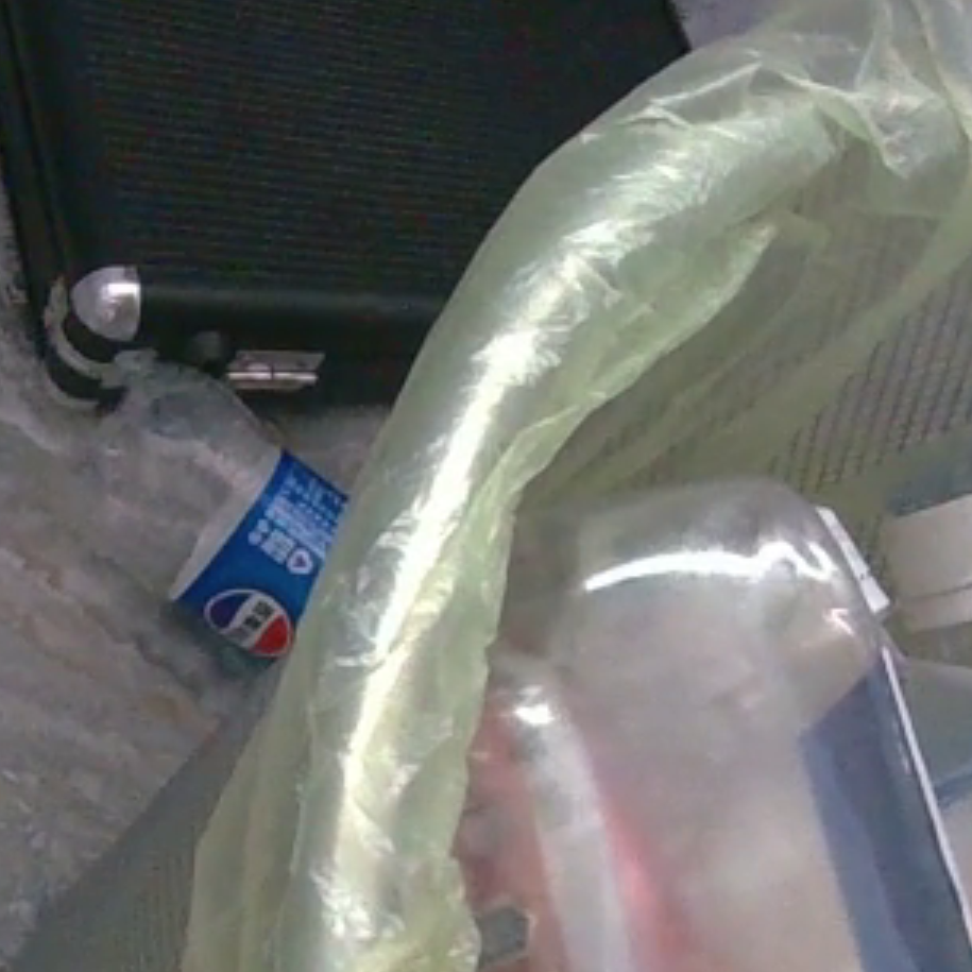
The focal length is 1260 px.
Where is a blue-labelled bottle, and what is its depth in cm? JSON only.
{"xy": [250, 549], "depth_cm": 35.3}
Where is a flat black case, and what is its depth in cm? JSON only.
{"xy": [310, 90], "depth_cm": 41.8}
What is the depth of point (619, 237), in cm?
11.1
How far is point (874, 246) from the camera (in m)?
0.156
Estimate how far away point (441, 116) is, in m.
0.446
